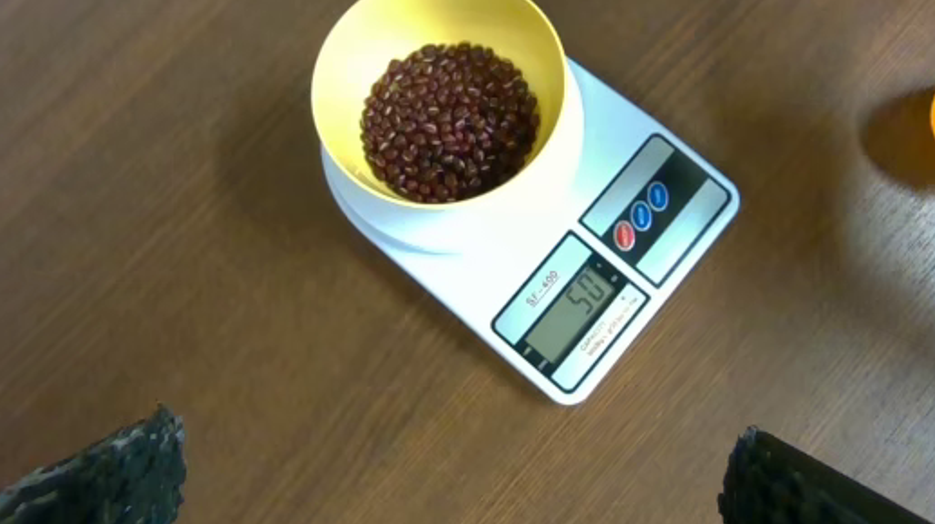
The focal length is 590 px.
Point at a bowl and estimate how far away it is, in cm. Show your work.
Location: (445, 6)
Edges: (317, 125), (564, 62)
Span in the image = sqrt((564 - 317)^2 + (125 - 62)^2) = 255 px
Actual span ≈ 11.9 cm
Depth = focal length * actual span / span in the image = 590 * 11.9 / 255 = 27.5 cm
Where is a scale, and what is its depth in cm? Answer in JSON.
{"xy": [557, 293], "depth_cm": 30.9}
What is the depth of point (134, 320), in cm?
34.6
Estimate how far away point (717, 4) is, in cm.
36.3
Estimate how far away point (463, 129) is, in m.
0.304
